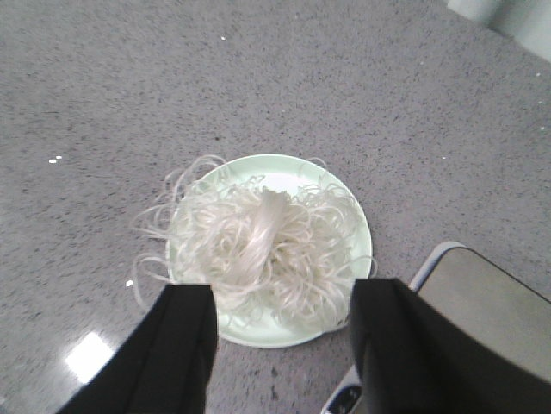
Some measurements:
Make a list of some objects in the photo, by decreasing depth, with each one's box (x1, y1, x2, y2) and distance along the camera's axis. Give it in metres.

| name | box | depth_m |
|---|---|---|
| pale green plate | [201, 154, 372, 348] | 0.425 |
| gray metal device | [321, 242, 551, 414] | 0.344 |
| white string bundle | [137, 156, 361, 331] | 0.318 |

